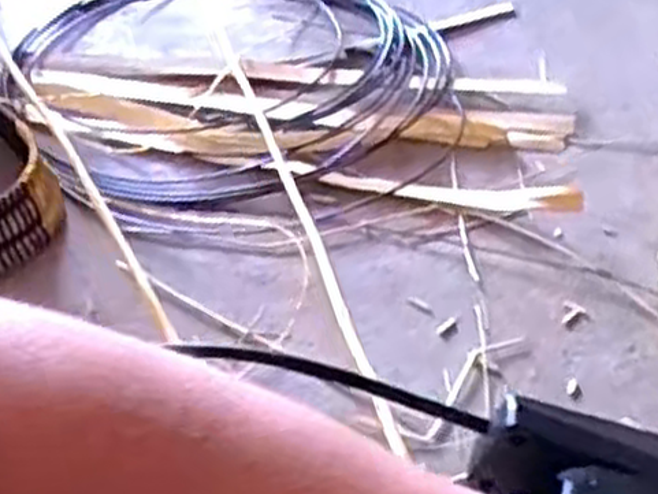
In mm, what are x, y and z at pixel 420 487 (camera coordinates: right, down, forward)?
(23, 62, 277)

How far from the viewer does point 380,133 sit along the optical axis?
5.114ft

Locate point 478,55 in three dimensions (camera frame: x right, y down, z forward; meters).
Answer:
(0.256, -0.331, 1.829)

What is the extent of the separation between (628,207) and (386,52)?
1.579 feet

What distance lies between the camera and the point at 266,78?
1684mm

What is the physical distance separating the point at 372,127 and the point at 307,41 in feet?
0.970

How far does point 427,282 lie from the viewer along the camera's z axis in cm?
138.1

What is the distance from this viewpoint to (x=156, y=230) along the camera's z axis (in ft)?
4.639

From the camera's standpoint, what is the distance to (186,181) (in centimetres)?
151.4

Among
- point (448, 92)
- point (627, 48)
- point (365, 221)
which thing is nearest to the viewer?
point (365, 221)

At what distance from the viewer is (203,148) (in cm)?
153.9

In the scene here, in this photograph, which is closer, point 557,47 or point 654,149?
point 654,149

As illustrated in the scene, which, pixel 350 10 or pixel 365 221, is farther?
pixel 350 10

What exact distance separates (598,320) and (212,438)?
1108 mm

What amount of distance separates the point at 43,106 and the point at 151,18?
31.1 cm

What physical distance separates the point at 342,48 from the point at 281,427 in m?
1.512

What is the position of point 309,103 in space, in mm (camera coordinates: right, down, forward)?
(-30, -221, 1618)

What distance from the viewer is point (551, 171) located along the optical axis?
5.042 ft

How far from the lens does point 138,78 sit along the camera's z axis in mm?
1704

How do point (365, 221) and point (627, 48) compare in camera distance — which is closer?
point (365, 221)

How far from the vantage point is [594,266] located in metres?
1.374

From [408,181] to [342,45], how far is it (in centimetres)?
39.1

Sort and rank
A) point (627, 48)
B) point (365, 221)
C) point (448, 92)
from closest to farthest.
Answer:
point (365, 221)
point (448, 92)
point (627, 48)
